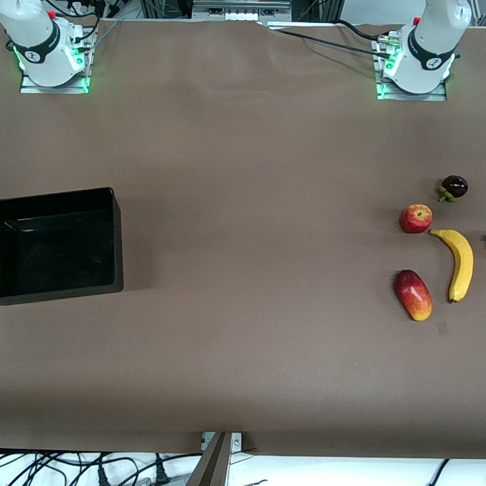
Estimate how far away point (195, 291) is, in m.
1.07
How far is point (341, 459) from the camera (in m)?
0.96
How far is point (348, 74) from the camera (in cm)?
127.7
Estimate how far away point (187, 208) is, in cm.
114.4
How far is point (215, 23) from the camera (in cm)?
132.1
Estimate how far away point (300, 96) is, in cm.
125.4
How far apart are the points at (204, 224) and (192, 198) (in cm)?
8.1
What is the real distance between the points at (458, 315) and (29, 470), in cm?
101.9
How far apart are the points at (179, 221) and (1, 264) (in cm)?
45.0
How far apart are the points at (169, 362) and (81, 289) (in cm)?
27.9
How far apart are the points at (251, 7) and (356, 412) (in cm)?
193.8
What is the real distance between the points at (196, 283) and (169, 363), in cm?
20.0
